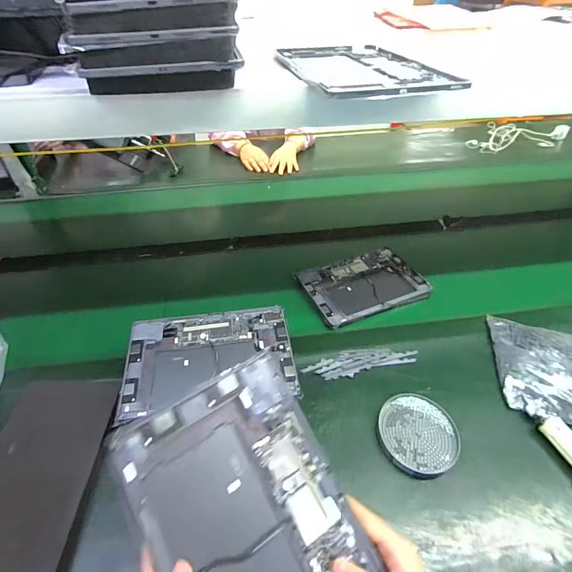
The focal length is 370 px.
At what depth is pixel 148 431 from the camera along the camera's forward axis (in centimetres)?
34.7

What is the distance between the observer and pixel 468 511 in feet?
1.739

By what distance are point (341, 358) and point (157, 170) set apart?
94.5cm

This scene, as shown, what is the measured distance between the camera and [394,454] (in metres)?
0.567

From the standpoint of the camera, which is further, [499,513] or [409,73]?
[499,513]

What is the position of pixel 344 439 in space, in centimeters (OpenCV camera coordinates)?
(8.6, 22.5, 58.4)

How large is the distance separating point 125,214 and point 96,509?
0.949m

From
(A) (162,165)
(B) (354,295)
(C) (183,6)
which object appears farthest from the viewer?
(A) (162,165)

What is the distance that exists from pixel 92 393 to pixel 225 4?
1.938 ft

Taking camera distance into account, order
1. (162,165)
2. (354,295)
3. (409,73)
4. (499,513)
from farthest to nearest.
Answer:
(162,165) → (354,295) → (499,513) → (409,73)

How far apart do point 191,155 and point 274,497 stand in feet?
4.550

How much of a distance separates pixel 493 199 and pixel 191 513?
122.0 centimetres

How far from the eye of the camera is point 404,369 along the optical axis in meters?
0.671

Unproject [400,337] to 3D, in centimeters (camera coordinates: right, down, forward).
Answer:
(21.1, 9.2, 70.5)

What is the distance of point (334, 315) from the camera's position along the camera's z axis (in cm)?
73.2

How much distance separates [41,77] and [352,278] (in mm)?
640

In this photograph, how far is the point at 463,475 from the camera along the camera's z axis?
55.9cm

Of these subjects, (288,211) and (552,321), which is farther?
(288,211)

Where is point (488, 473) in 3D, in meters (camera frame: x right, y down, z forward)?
(0.288, 0.262, 0.568)

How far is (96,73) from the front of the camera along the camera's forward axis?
1.110 ft

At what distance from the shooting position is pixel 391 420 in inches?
23.55

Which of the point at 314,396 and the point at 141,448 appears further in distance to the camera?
the point at 314,396

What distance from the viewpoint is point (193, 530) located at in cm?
33.5
